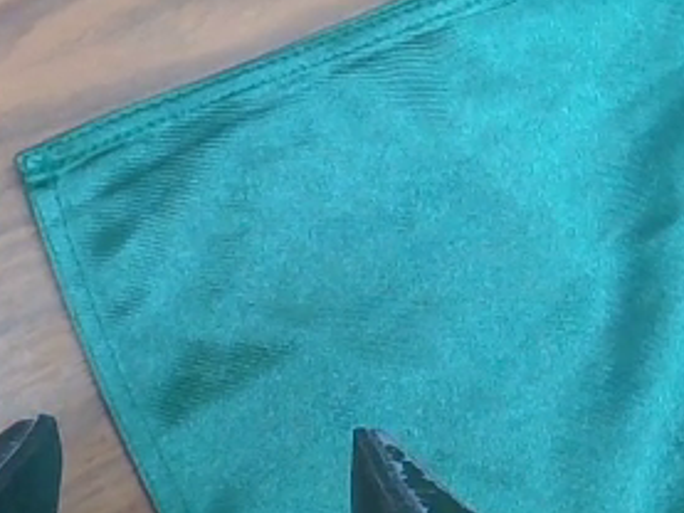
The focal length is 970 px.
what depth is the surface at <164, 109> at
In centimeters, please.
24.7 cm
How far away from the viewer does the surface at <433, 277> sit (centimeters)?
25.8 cm
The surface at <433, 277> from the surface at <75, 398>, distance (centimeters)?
9.8 cm
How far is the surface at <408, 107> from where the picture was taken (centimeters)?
26.4 cm
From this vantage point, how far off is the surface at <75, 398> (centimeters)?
23.2 cm
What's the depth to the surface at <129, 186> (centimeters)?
24.2 cm
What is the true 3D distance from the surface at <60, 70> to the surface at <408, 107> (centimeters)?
9.2 cm
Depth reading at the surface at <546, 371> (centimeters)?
26.2 cm
